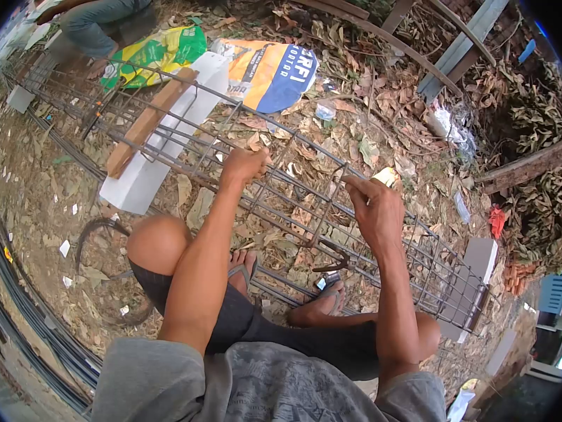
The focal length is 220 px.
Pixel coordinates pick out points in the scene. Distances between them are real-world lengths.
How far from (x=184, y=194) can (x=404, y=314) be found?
0.717m

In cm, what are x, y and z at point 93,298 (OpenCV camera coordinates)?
(-72.6, 32.8, 54.7)

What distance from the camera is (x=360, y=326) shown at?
17.24 inches

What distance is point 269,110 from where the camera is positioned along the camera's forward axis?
737mm

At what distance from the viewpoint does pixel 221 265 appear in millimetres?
319

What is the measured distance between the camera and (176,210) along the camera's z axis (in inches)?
27.24

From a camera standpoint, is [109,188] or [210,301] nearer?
[210,301]

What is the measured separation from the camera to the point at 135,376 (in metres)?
0.132

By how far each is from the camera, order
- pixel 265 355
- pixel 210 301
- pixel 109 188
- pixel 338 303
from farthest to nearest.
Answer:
pixel 338 303, pixel 109 188, pixel 265 355, pixel 210 301

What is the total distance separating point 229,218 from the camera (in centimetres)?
35.3

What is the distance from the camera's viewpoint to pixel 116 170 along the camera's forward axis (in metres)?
0.427

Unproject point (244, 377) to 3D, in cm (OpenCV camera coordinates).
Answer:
(-4.8, 22.7, 22.6)

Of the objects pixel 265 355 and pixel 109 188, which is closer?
pixel 265 355

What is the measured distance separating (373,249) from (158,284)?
355 mm

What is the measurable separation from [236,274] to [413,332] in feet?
1.731

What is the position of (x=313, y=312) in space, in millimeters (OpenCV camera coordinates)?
(105, 318, 626)

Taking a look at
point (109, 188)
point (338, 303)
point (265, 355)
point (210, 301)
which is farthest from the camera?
point (338, 303)

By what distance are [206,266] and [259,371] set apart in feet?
0.597

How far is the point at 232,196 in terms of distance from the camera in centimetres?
36.1

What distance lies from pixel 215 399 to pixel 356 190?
0.361m

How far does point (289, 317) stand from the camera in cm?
69.1

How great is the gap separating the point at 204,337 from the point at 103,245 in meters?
0.634
